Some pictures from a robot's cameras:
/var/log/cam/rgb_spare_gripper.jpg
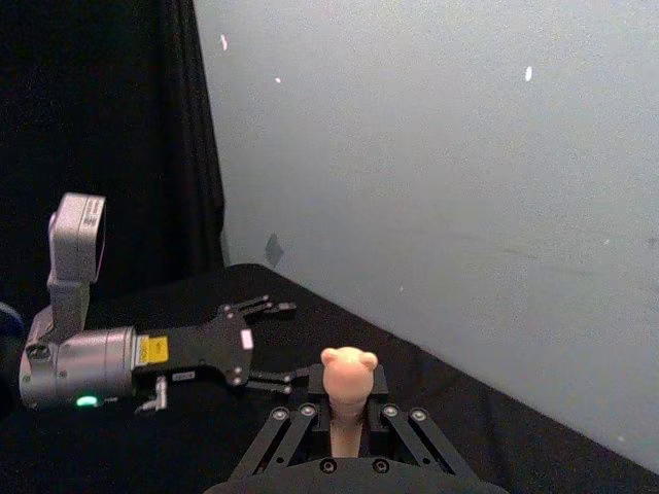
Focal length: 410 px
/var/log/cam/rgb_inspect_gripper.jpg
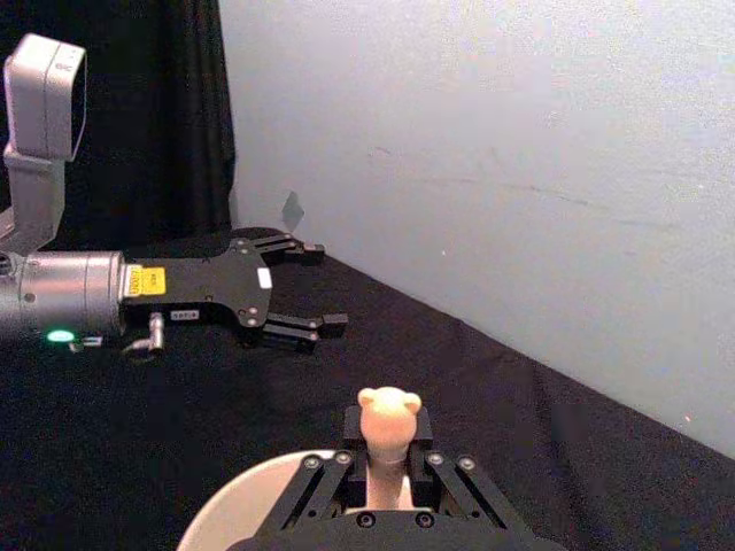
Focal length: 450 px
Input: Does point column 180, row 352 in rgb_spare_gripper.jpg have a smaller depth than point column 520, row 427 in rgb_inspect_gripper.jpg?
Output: yep
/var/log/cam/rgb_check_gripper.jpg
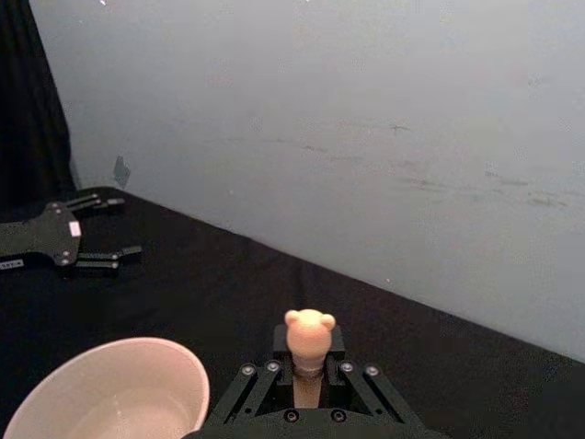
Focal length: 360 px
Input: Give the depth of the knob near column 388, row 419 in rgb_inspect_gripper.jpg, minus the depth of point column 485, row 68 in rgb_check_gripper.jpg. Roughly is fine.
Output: -217 millimetres
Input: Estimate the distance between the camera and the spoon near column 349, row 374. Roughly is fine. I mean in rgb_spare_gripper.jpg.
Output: about 136 millimetres
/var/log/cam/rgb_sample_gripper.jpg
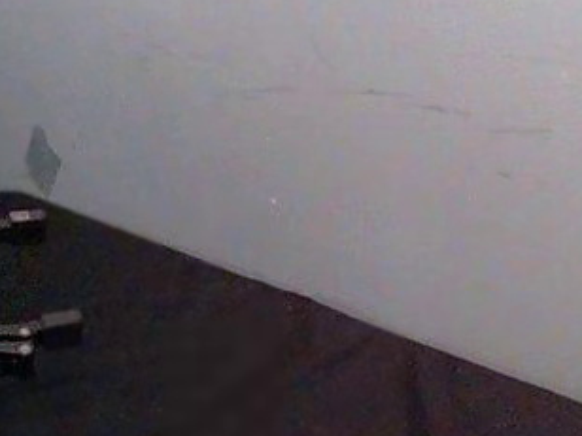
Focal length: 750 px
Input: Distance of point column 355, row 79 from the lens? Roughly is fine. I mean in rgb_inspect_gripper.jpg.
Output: about 598 millimetres
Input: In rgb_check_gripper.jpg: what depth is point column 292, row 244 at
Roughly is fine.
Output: about 580 millimetres
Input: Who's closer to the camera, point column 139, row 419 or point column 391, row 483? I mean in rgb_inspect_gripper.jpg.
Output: point column 391, row 483
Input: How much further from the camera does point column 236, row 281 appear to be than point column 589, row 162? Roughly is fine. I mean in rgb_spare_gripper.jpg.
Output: about 416 millimetres
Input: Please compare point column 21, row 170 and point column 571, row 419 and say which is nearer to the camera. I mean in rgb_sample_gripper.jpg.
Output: point column 571, row 419
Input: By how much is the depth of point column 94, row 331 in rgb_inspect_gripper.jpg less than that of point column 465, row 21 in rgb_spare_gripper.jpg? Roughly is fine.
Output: 142 millimetres
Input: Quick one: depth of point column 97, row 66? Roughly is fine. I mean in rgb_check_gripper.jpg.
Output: about 705 millimetres
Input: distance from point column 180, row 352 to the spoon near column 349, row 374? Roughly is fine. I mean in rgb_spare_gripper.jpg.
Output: about 245 millimetres
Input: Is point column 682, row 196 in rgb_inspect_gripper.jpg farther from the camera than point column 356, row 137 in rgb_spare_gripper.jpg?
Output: nope
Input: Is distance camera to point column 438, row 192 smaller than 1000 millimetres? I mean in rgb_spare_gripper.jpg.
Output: yep
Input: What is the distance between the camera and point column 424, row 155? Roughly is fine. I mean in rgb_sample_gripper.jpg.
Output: about 506 millimetres
